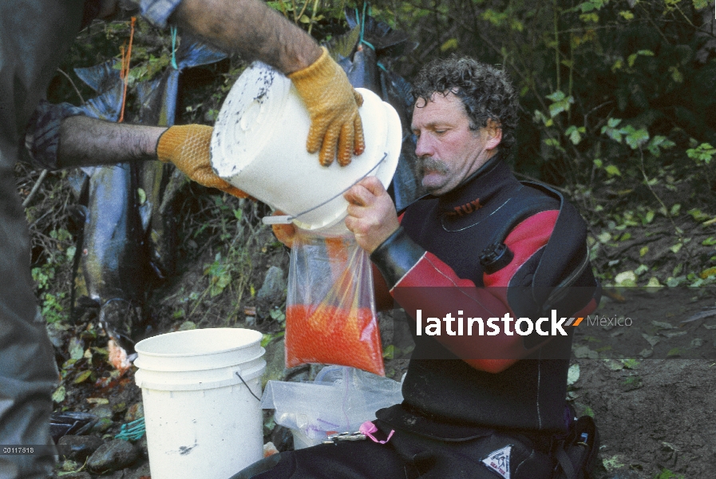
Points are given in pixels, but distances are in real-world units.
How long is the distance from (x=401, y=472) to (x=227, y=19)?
1380 millimetres

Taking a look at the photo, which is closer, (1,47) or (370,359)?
(1,47)

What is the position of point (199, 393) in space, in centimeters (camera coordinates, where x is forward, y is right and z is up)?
(234, -57, -55)

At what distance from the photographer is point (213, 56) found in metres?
4.39

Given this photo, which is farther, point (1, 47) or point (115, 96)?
point (115, 96)

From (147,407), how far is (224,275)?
2175 millimetres

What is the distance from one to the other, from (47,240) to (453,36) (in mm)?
3667

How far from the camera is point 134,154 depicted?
240 cm

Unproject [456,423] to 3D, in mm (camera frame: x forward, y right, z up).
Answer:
(1981, 300, -558)

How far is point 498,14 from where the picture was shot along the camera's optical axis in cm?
493

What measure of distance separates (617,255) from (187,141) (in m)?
3.31

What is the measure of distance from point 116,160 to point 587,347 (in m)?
2.59

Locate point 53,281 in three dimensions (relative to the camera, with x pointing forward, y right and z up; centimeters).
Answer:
(517, -241, -33)

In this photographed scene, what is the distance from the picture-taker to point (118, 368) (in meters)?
4.34

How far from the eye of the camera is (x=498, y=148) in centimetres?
225

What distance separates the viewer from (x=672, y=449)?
2.53 metres

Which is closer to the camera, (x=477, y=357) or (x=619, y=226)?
(x=477, y=357)

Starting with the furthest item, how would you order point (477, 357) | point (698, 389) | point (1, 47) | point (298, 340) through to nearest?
point (698, 389) > point (298, 340) > point (477, 357) > point (1, 47)

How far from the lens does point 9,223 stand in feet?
4.88

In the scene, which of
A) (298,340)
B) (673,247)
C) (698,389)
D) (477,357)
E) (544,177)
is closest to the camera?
(477,357)

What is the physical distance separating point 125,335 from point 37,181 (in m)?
1.63

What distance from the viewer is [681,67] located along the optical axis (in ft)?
15.6

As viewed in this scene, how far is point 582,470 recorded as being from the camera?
2004 mm
